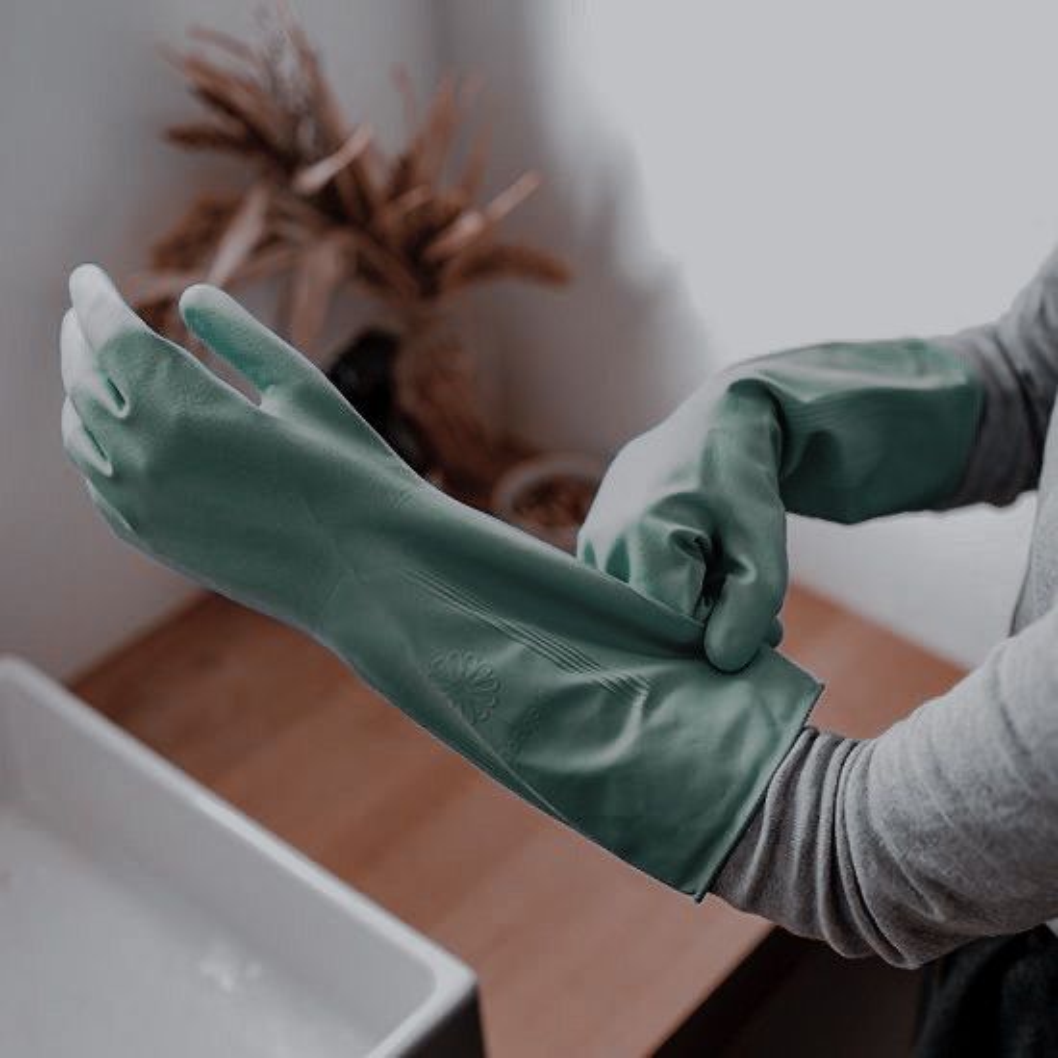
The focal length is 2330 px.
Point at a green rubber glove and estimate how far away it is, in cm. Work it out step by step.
Pixel: (420, 589)
Opposite edges: (62, 341), (749, 808)
Size in pixels = sqrt((749 - 62)^2 + (808 - 341)^2) = 831 px
Actual size ≈ 30.1 cm
Distance = focal length * actual size / size in pixels = 2330 * 30.1 / 831 = 84.4 cm
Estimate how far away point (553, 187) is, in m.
1.30
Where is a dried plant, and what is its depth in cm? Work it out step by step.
Pixel: (329, 191)
Opposite edges: (168, 137), (564, 272)
Size in pixels = sqrt((564 - 168)^2 + (272 - 137)^2) = 418 px
Actual size ≈ 21.4 cm
Distance = focal length * actual size / size in pixels = 2330 * 21.4 / 418 = 119.3 cm
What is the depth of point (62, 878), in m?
1.13
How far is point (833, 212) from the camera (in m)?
1.16
